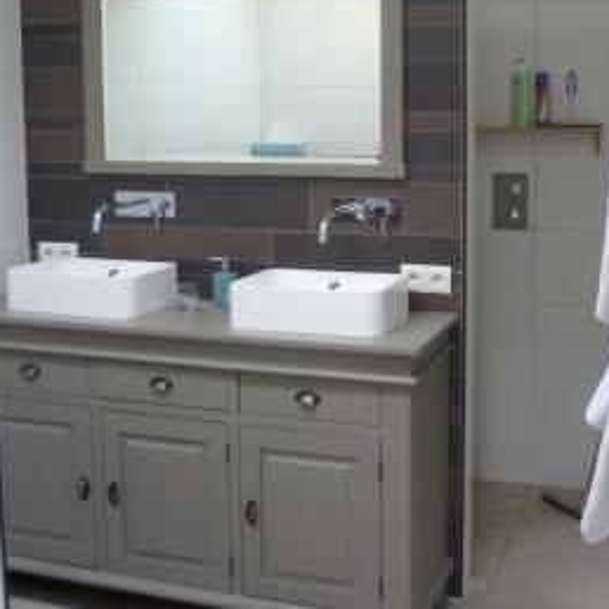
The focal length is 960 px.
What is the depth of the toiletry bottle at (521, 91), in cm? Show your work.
Edge pixels: (522, 57), (521, 126)
Actual size ≈ 25.1 cm
Size in the image = √((522 - 521)² + (126 - 57)²) = 69 px
Distance from the camera = focal length × actual size / size in the image = 960 × 25.1 / 69 = 349.2 cm
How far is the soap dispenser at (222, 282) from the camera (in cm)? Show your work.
Edge pixels: (225, 256), (223, 308)
Actual size ≈ 16.7 cm
Size in the image = √((225 - 223)² + (308 - 256)²) = 52 px
Distance from the camera = focal length × actual size / size in the image = 960 × 16.7 / 52 = 308.3 cm
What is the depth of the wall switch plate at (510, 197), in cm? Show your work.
Edge pixels: (510, 172), (509, 230)
Actual size ≈ 22.3 cm
Size in the image = √((510 - 509)² + (230 - 172)²) = 58 px
Distance from the camera = focal length × actual size / size in the image = 960 × 22.3 / 58 = 369.1 cm
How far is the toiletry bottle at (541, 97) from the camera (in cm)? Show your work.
Edge pixels: (541, 70), (542, 124)
Actual size ≈ 19.8 cm
Size in the image = √((542 - 541)² + (124 - 70)²) = 54 px
Distance from the camera = focal length × actual size / size in the image = 960 × 19.8 / 54 = 352.0 cm
